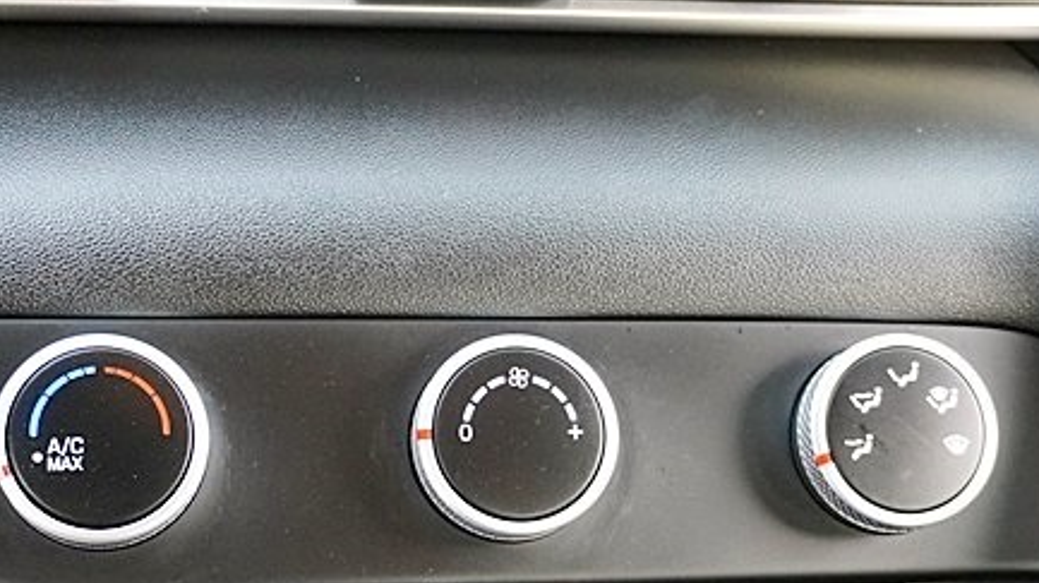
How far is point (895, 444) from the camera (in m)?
0.384
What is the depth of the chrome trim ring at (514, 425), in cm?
37.7
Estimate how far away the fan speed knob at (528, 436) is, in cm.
37.7
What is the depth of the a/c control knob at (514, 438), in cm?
37.7
